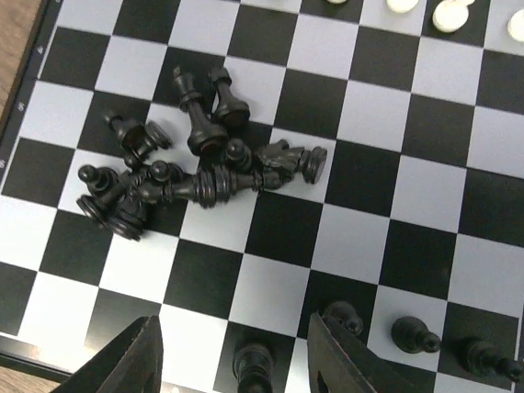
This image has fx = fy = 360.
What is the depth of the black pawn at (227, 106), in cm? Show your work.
Physical size ≈ 3.0 cm
Edge pixels: (209, 75), (240, 127)
Apparent size = √((240 - 209)² + (127 - 75)²) = 61 px
Depth = focal length · physical size / apparent size = 360 · 3.0 / 61 = 17.7 cm
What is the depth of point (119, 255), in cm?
17.1
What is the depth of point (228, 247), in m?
0.169
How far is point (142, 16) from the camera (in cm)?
19.1
